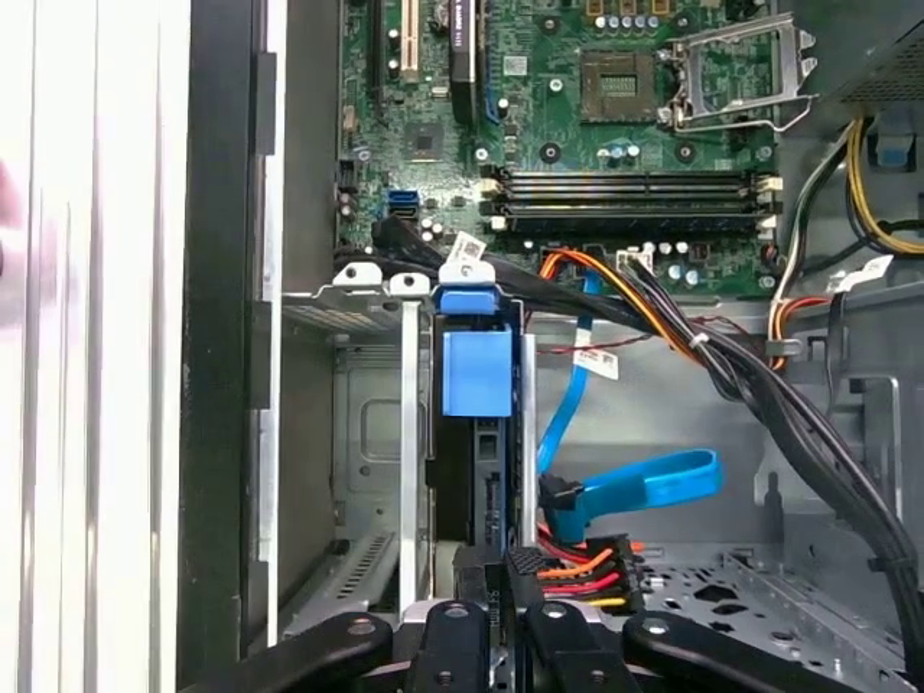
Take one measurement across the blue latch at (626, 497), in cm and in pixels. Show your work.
Physical size ≈ 6.4 cm
Edges: (547, 512), (723, 479)
Apparent size = sqrt((723 - 547)^2 + (512 - 479)^2) = 179 px
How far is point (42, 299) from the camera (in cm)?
35.0
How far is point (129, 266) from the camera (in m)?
0.348
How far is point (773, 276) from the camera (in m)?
0.312
